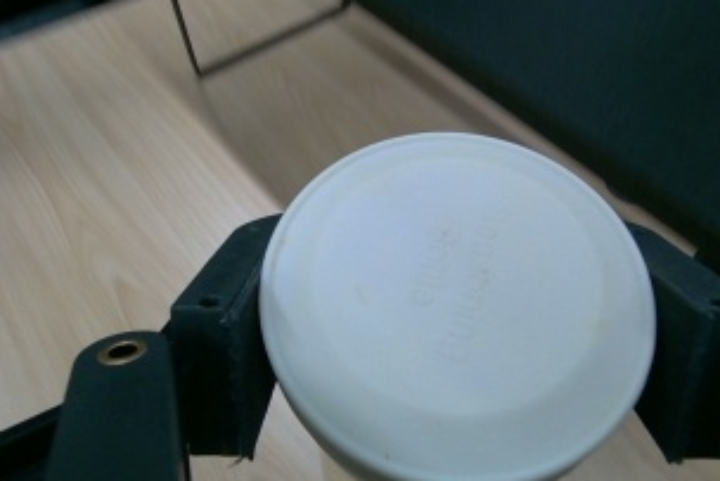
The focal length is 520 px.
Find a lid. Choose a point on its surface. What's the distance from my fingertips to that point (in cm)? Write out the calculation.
Where the fingertips would meet: pixel (433, 245), depth ≈ 11.2 cm
Lid: pixel (458, 306), depth ≈ 8.2 cm
Ahead = object depth - fingertip depth = 8.2 - 11.2 = -3.0 cm
Right of the fingertips ≈ 0.2 cm
Down from the fingertips ≈ 0.8 cm
Straight-line distance = sqrt(ahead^2 + right^2 + down^2) = sqrt((-3.0)^2 + 0.2^2 + 0.8^2) = 3.1 cm
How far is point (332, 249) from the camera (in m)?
0.089
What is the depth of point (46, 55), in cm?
59.9
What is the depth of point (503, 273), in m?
0.086
